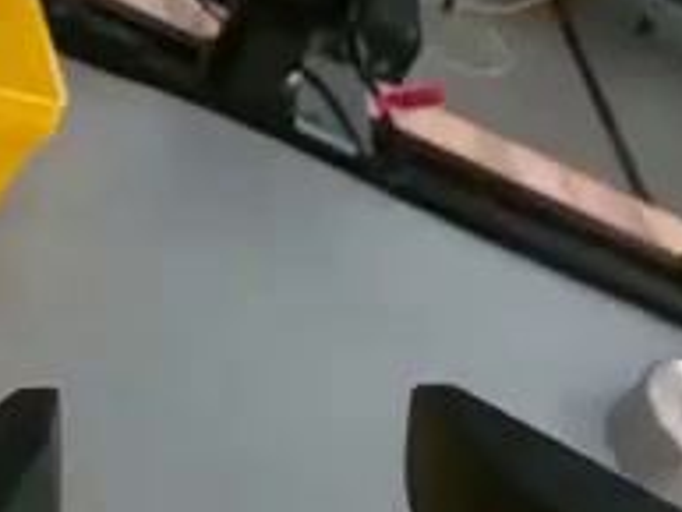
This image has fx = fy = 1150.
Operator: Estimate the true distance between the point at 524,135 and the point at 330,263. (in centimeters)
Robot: 273.7 cm
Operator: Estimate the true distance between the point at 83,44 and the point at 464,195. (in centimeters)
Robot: 25.2 cm
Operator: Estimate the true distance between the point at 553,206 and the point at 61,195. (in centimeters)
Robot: 35.7 cm
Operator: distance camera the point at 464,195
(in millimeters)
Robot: 743 mm
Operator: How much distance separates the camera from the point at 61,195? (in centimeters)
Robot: 54.8 cm
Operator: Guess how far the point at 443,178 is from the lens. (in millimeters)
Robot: 746 mm
